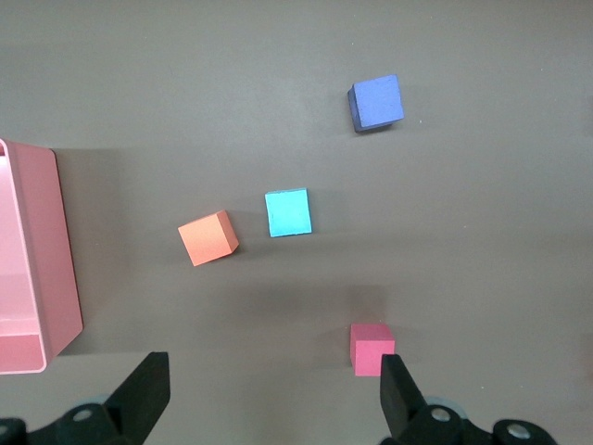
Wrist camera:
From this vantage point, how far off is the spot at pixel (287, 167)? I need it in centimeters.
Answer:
55.0 cm
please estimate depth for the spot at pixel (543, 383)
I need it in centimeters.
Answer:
61.1 cm
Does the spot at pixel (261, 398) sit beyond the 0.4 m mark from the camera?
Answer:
yes
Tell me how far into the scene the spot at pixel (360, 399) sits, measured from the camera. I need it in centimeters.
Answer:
61.6 cm
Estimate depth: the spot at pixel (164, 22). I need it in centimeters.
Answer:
51.6 cm
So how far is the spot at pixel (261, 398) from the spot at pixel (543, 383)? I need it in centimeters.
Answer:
48.5 cm
